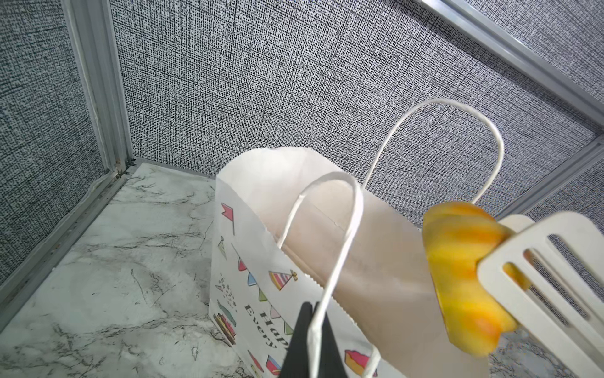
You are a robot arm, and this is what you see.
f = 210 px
Query: When you look at this picture and think about how far things are from the camera, which would you say is nearer, the spot at pixel (162, 178) or the spot at pixel (418, 172)? Tell me briefly.
Result: Should be the spot at pixel (162, 178).
Query: what is distance of the spot at pixel (368, 150) to the camera
Tell me briefly.
Result: About 54.3 cm.
Query: Find the depth of the spot at pixel (447, 119). Tell me briefly.
Result: About 52.5 cm.
Query: what depth is the spot at pixel (91, 333) at
Answer in a sentence.
Result: The camera is 25.5 cm from the spot at pixel (91, 333).
Query: The spot at pixel (455, 175) and the spot at pixel (368, 150): distance? Tell me briefly.
Result: Roughly 31.3 cm.
